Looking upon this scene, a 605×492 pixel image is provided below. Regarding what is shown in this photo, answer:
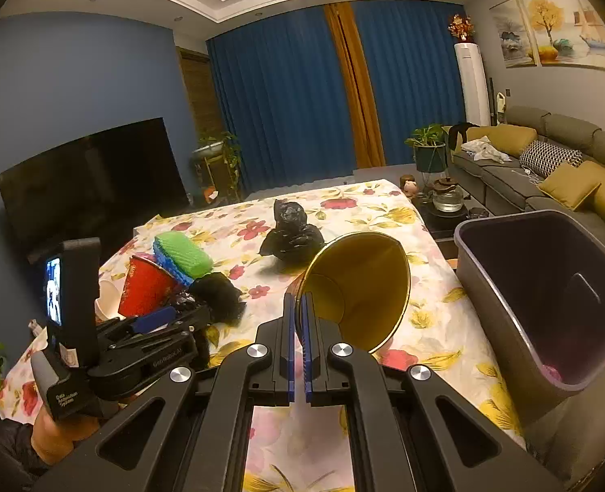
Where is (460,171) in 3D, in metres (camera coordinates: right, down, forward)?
(1.558, -0.725, 2.036)

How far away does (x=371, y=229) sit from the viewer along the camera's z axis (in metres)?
0.40

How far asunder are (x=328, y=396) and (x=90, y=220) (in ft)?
4.99

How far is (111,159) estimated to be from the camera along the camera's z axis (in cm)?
113.6

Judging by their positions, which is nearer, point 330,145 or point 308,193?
point 308,193

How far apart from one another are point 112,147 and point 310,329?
1.70 m

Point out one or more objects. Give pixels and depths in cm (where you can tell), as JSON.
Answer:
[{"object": "grey bin", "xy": [542, 300]}, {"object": "sofa", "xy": [506, 182], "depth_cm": 126.0}]

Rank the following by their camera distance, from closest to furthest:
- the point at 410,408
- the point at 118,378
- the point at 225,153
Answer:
the point at 410,408, the point at 118,378, the point at 225,153

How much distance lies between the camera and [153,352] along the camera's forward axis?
12.8cm

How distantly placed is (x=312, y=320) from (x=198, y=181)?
96.47 inches

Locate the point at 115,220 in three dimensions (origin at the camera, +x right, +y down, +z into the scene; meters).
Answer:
(-1.134, -0.151, 1.204)

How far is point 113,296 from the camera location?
318 millimetres

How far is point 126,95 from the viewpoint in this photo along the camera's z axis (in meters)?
1.31

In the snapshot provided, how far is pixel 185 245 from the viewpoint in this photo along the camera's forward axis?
1.293 ft

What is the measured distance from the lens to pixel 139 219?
140.8cm

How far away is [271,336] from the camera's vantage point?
0.291 ft

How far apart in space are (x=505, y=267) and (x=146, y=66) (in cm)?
261.0

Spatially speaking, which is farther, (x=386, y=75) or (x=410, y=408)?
(x=386, y=75)
